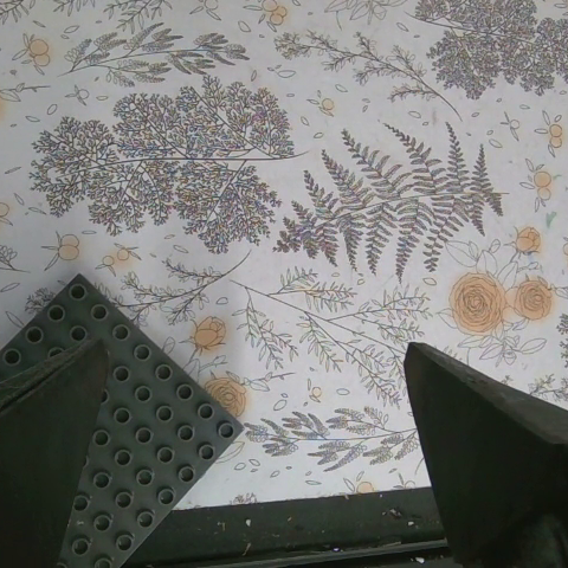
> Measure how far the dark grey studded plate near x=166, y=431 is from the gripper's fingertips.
Around 155mm
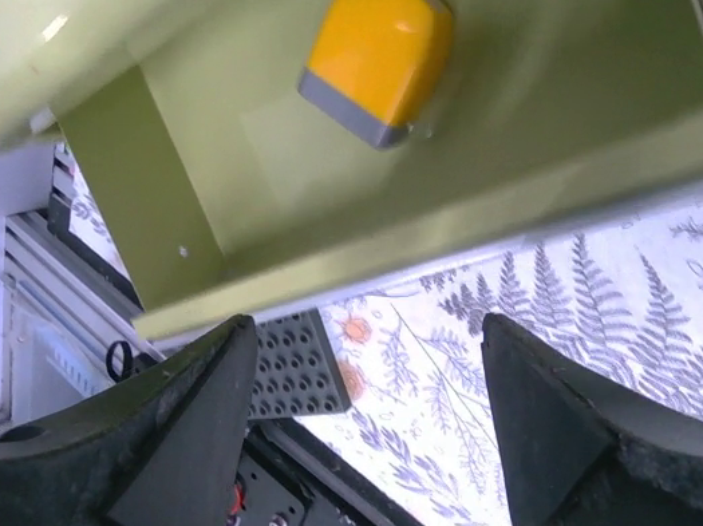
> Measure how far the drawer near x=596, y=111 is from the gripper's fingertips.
Around 102mm
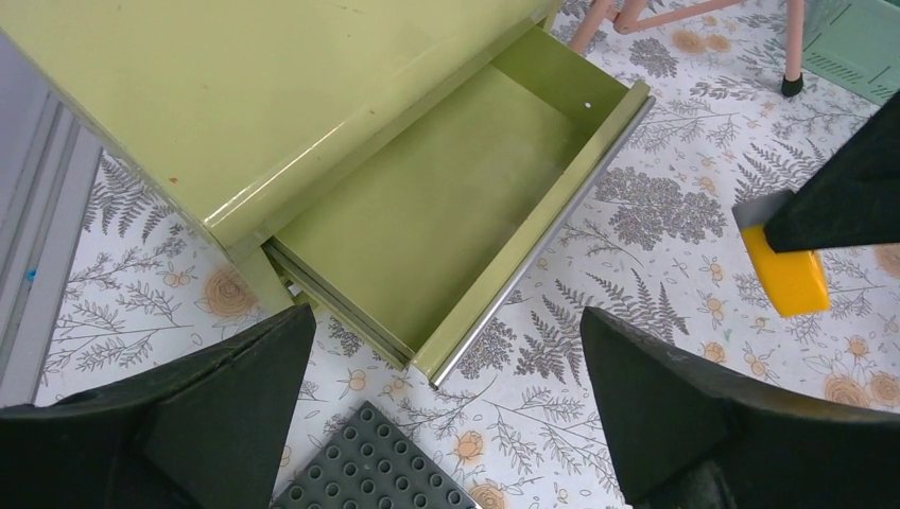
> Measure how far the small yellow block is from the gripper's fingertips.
Around 136mm
